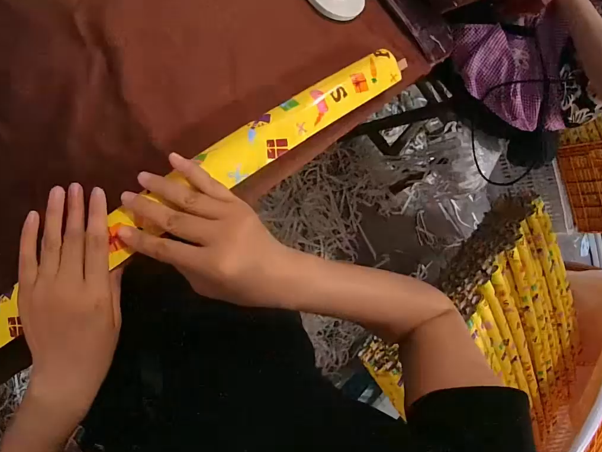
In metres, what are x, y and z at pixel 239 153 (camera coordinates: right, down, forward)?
(-0.049, -0.059, 0.288)

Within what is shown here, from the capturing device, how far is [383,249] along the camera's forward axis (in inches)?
50.05

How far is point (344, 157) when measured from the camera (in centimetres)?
121.3

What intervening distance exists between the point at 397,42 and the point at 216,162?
0.27m

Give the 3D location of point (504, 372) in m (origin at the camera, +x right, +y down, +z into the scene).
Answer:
(0.480, 0.335, 0.696)

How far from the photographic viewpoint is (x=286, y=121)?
0.30 metres

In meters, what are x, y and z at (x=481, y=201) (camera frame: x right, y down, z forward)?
(0.838, -0.105, 1.529)

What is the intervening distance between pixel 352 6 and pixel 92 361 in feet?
1.41

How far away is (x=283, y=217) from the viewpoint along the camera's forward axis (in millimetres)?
1118

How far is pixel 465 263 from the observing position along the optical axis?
81.2 cm

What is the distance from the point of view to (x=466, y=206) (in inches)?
59.14

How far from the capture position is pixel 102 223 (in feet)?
0.78

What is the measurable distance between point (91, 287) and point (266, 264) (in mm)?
129

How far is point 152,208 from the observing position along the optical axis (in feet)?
0.82

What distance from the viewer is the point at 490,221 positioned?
891 millimetres
